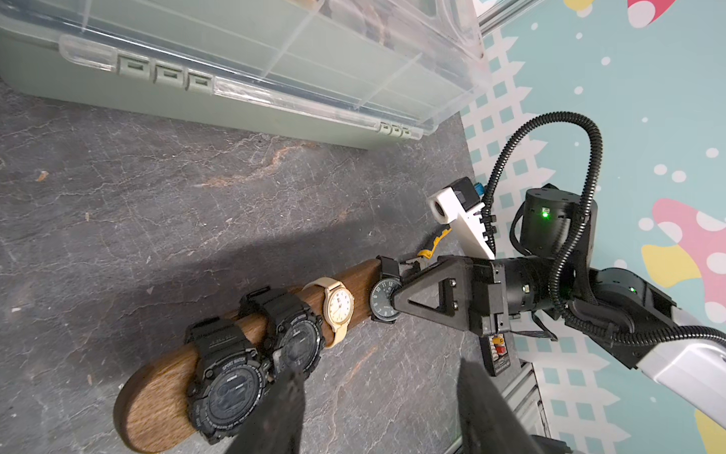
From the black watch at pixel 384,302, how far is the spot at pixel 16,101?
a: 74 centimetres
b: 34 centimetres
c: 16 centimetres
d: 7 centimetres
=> b: 34 centimetres
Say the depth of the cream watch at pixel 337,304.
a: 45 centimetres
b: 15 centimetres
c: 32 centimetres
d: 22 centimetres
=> c: 32 centimetres
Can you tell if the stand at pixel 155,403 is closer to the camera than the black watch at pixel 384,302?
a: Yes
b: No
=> a: Yes
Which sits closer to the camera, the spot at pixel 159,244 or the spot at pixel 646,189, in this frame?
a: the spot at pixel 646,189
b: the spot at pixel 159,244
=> b: the spot at pixel 159,244
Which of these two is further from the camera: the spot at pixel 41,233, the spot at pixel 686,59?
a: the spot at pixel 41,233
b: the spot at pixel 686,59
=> b: the spot at pixel 686,59
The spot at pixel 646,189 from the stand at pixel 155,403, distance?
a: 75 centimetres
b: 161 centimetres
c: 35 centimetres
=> a: 75 centimetres
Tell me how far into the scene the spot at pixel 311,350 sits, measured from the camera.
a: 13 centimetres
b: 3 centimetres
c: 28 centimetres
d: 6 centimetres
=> c: 28 centimetres
